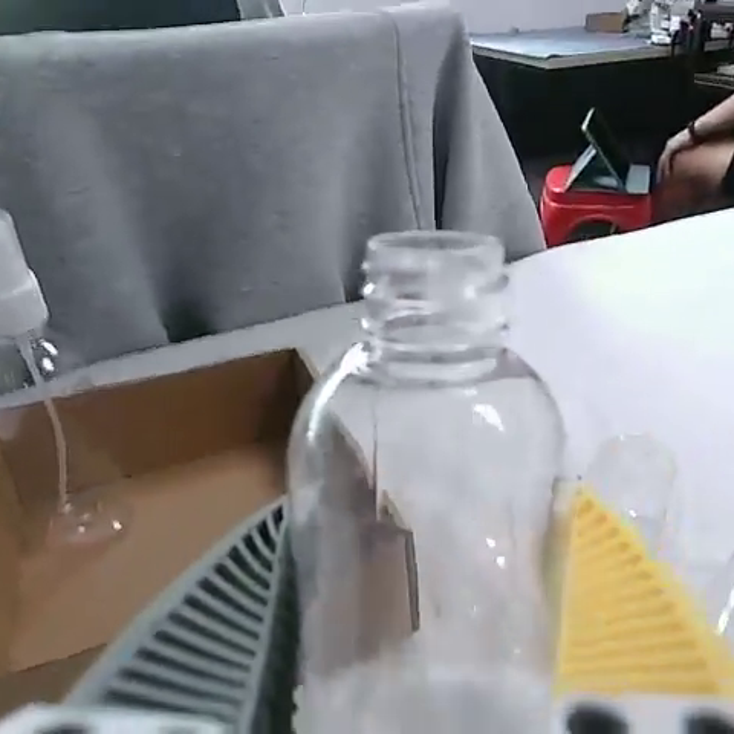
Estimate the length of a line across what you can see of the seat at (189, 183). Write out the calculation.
Physical size ~ 19.2 cm
Edges: (149, 31), (228, 330)
Size in the image = sqrt((228 - 149)**2 + (330 - 31)**2) = 309 px
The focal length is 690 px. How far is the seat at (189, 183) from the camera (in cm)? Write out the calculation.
Distance = focal length * physical size / size in the image = 690 * 19.2 / 309 = 42.9 cm
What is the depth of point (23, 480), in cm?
33.0
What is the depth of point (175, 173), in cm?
39.7
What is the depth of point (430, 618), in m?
0.088
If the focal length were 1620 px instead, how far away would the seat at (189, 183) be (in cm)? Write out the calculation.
Distance = focal length * physical size / size in the image = 1620 * 19.2 / 309 = 100.7 cm
